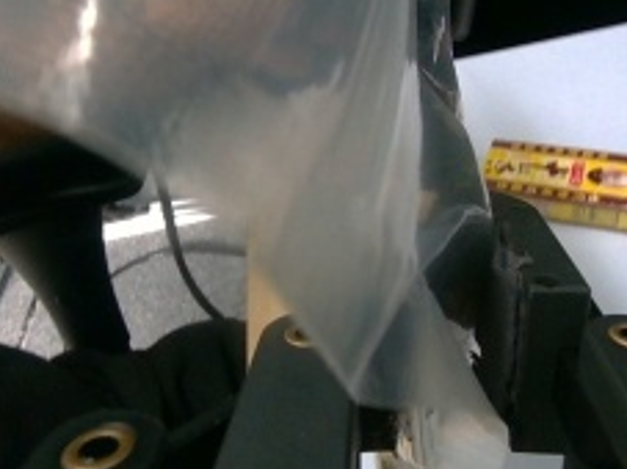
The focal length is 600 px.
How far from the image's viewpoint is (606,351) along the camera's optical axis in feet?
0.220

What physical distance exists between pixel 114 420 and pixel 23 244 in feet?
1.766

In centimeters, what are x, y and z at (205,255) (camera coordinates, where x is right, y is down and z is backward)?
(-25.5, 4.8, -148.7)

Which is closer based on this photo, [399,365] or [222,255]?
[399,365]

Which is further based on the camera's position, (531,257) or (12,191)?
(12,191)

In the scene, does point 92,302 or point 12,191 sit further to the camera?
point 92,302

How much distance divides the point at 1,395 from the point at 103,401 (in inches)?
2.52

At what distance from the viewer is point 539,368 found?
78mm

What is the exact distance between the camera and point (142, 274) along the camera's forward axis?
1.495 meters

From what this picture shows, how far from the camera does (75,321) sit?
61.8 cm

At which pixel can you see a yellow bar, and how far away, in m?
(573, 183), 0.411 m

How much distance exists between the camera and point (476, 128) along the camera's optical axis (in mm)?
517

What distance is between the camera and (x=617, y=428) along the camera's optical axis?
60mm

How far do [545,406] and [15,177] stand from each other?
1.622ft

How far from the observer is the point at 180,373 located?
44.5cm

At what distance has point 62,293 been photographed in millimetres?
595

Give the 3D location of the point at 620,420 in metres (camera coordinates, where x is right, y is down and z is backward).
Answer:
(0.032, 0.019, -0.059)

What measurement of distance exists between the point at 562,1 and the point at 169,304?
107.4cm
